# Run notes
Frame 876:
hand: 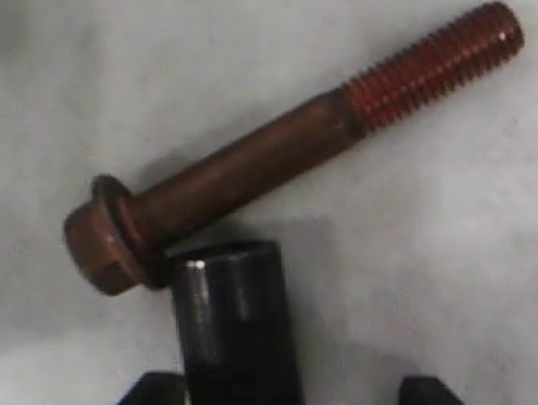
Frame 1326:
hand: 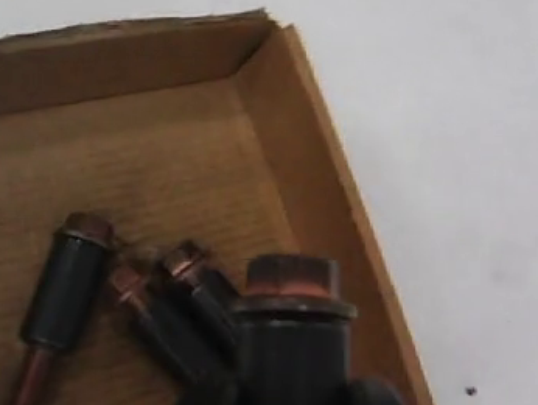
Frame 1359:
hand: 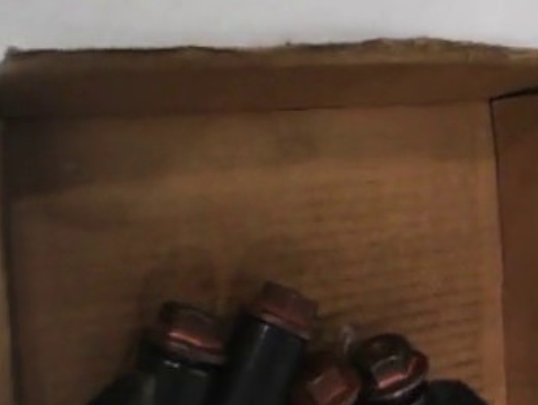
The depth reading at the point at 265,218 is 19.4cm.
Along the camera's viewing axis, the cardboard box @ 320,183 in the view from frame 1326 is 27.0cm out.
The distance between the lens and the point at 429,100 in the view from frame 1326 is 33.5cm.
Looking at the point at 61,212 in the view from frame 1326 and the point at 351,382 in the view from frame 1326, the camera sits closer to the point at 351,382 in the view from frame 1326.
